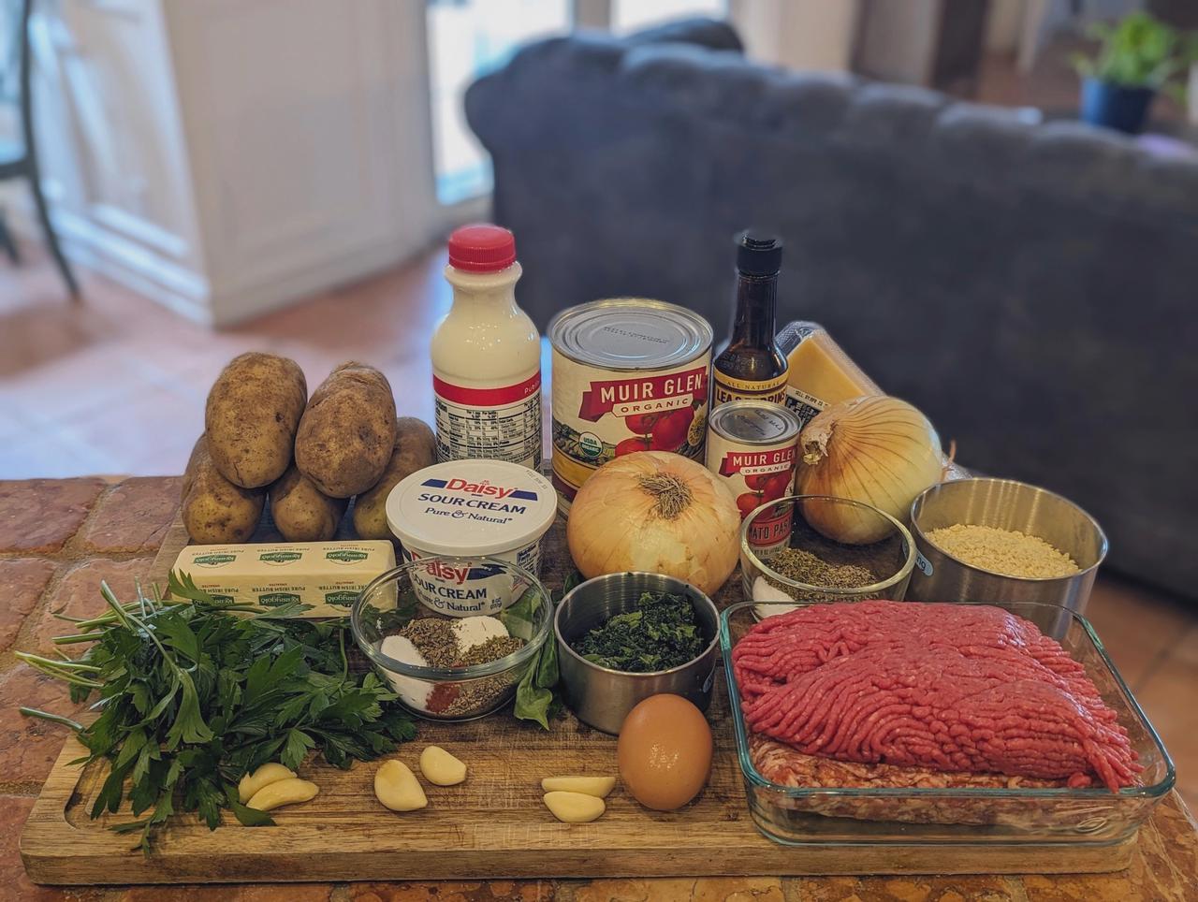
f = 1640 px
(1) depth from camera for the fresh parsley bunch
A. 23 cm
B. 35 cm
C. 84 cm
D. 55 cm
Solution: C
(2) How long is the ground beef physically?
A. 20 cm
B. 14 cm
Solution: A
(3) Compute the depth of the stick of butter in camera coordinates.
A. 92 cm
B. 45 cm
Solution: A
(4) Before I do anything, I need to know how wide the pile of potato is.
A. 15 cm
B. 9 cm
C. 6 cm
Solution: A
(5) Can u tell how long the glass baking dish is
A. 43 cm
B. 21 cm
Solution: B
